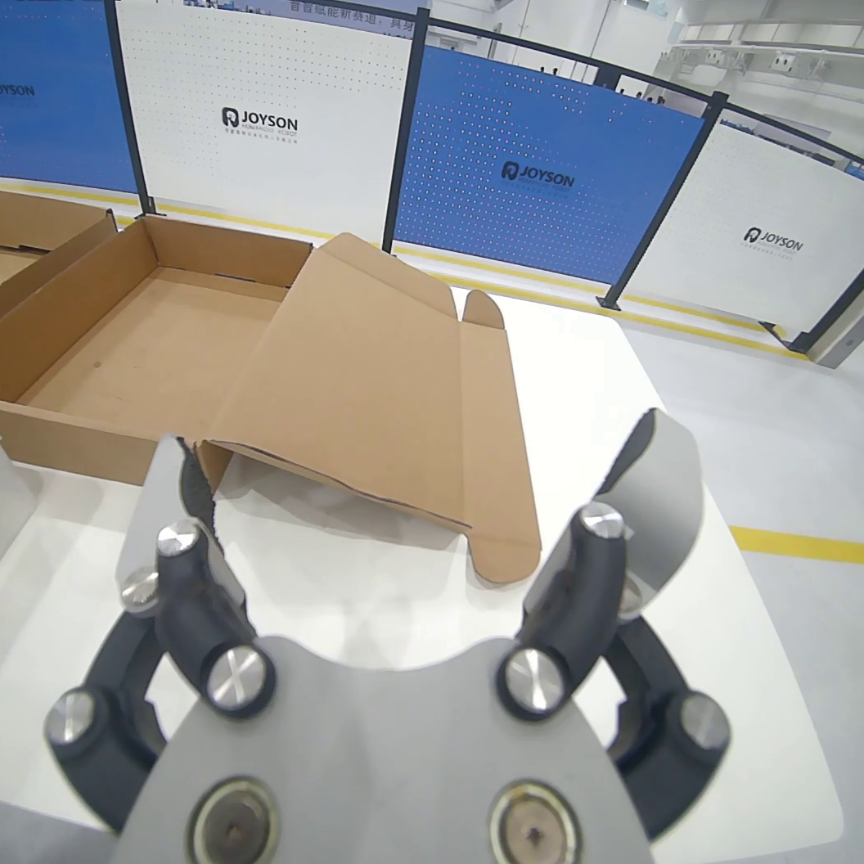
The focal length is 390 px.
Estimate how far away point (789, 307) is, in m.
2.371
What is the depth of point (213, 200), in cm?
232.0
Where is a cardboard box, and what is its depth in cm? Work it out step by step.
Location: (356, 379)
Edge pixels: (20, 305), (522, 434)
Size in the image = √((522 − 20)² + (434 − 305)²) = 518 px
Real size ≈ 48.2 cm
Distance from the camera = focal length × real size / size in the image = 390 × 48.2 / 518 = 36.3 cm
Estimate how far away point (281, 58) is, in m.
1.800
